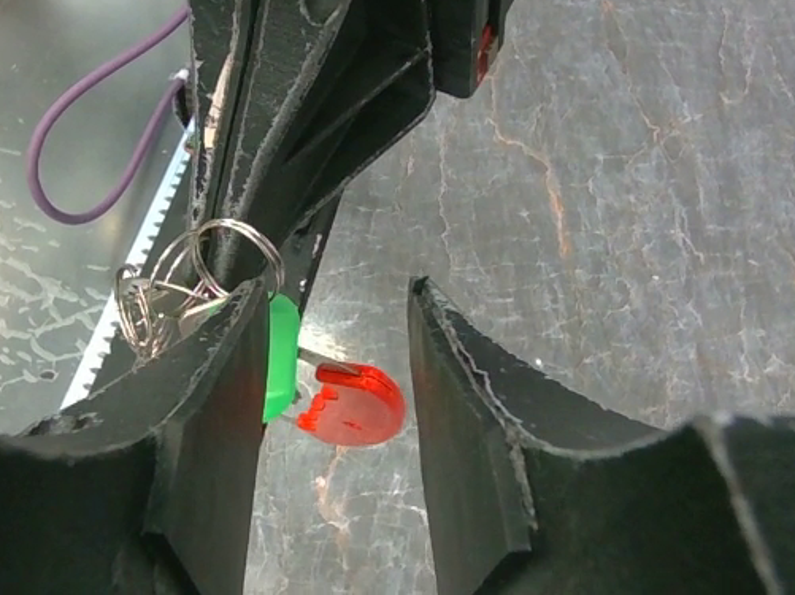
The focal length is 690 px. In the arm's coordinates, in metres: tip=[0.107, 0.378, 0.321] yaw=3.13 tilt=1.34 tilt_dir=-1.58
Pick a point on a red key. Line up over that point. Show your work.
Red key: at (356, 413)
Spot straight below the gripper: (337, 461)
Gap right in the image ~ 0.005 m
Gap up in the image ~ -0.016 m (measured parallel to the ground, though from here the point appears above the landing spot)
Image right, in the arm's axes = (cos(yaw), sin(yaw)) = (cos(3.13), sin(3.13)) = (-1.000, 0.012)
Image up, in the arm's axes = (-sin(yaw), cos(yaw)) = (-0.012, -1.000)
Move = gap right * image right + gap up * image up = 0.005 * (-1.000, 0.012) + (-0.016) * (-0.012, -1.000) = (-0.005, 0.016) m
New position = tip + move = (0.107, 0.378) + (-0.005, 0.016) = (0.102, 0.394) m
Distance to move = sqrt((-0.005)**2 + 0.016**2) = 0.017 m
Lined up to begin with (within 0.02 m)? 0.017 < 0.02, so yes
